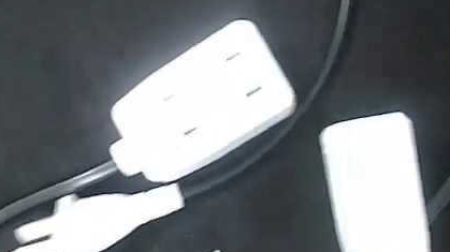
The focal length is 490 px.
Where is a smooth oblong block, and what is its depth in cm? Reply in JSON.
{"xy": [375, 203], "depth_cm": 13.6}
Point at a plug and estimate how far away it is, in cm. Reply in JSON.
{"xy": [96, 224], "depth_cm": 15.2}
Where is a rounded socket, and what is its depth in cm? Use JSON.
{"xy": [203, 101], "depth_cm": 14.0}
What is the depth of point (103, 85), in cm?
16.2
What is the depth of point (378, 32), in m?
0.155
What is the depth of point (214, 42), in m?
0.141
